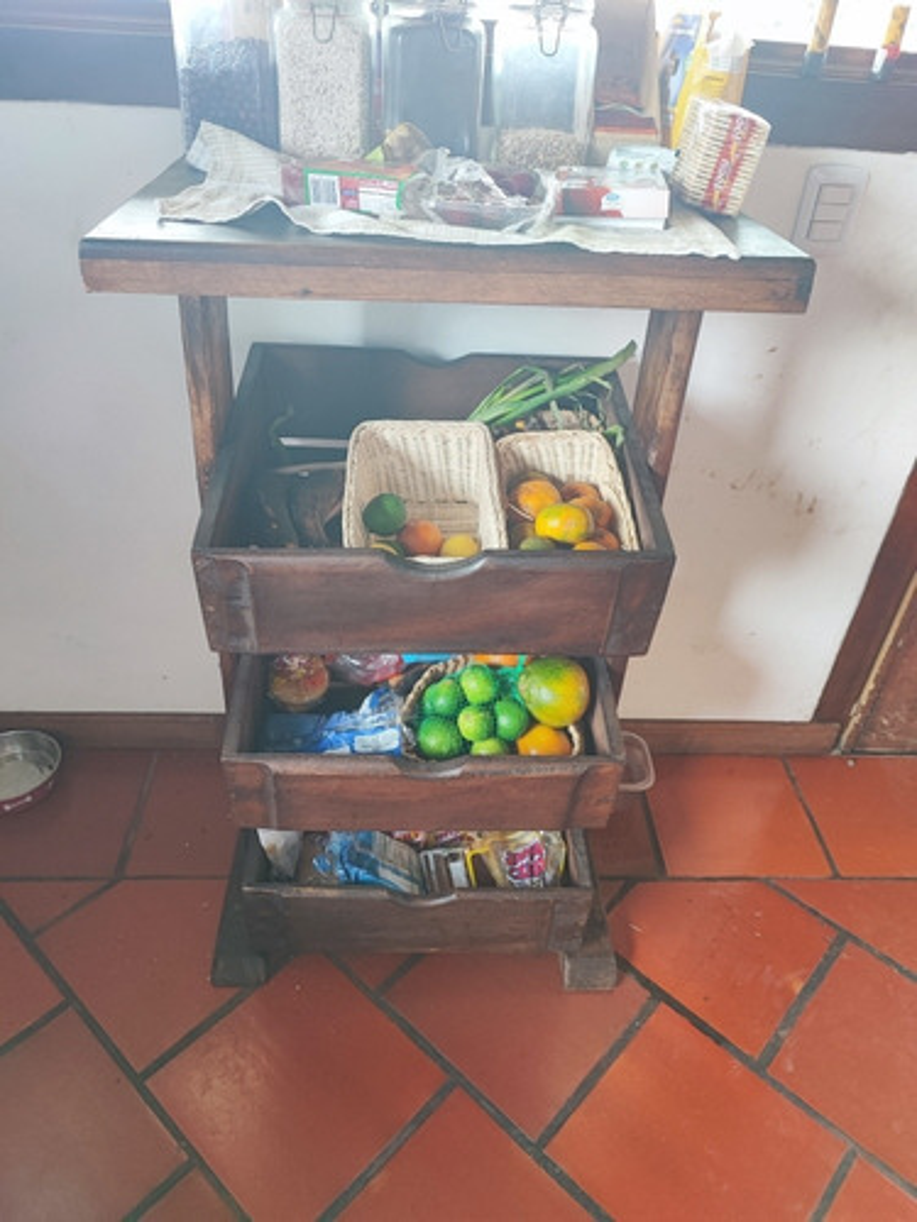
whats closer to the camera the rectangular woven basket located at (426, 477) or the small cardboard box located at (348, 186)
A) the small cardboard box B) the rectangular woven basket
A) the small cardboard box
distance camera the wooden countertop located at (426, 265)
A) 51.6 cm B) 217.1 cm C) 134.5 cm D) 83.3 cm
C) 134.5 cm
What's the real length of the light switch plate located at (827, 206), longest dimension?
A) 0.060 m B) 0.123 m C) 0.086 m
B) 0.123 m
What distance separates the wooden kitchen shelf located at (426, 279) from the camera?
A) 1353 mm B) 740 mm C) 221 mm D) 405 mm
A) 1353 mm
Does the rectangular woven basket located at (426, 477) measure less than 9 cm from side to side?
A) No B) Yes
A) No
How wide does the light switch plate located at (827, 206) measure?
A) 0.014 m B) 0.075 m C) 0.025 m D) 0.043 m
B) 0.075 m
